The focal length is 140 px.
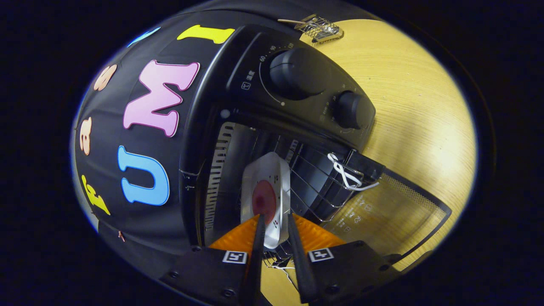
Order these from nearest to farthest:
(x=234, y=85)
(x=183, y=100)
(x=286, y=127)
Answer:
(x=234, y=85) < (x=286, y=127) < (x=183, y=100)

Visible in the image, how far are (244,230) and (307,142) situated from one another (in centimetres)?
9.7

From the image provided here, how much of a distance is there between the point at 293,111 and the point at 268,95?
0.064 ft

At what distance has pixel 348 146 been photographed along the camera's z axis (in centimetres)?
12.4

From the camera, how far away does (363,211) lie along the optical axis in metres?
0.14

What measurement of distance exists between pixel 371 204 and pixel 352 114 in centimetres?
13.3

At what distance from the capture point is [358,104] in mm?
87

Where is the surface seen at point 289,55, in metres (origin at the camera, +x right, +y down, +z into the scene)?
(0.007, -0.061, 0.053)

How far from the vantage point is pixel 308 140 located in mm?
102

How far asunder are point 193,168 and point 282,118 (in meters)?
0.06

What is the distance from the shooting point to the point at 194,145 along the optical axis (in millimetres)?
66

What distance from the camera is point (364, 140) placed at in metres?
0.13

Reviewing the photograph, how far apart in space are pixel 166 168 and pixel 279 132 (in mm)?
613

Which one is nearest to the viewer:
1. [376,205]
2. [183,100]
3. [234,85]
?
[234,85]

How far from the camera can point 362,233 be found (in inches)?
5.28

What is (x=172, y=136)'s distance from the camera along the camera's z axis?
0.45m

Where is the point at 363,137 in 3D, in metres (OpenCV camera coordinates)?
(0.097, -0.026, 0.131)

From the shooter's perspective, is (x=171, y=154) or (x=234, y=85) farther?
(x=171, y=154)

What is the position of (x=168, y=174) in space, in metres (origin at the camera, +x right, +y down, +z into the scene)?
(-0.471, 0.083, 0.481)

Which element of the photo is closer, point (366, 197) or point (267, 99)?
point (267, 99)

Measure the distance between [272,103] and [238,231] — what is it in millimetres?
111

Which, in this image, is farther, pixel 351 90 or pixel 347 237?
pixel 347 237

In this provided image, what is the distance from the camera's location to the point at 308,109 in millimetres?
83
